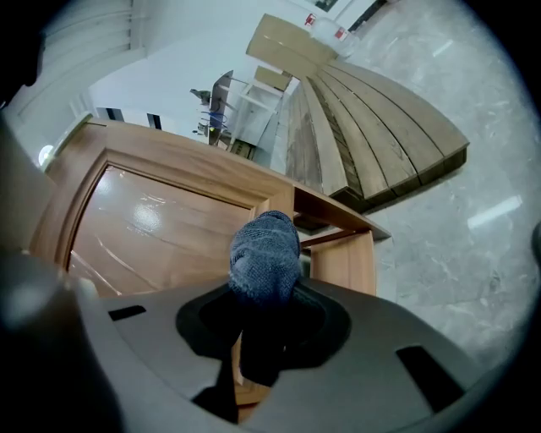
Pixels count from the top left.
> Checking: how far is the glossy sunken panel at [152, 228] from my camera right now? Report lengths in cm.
9.2 centimeters
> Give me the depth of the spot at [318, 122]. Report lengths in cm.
53.0 centimeters
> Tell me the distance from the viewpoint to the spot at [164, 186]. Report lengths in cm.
10.7 centimeters
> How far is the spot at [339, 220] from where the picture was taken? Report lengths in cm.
24.8 centimeters
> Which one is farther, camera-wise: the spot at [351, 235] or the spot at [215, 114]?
the spot at [215, 114]
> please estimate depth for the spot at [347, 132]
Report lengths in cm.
46.1 centimeters
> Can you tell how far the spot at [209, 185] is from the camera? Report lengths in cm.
12.2 centimeters
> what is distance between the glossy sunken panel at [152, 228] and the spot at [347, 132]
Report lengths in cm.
69.6 centimeters
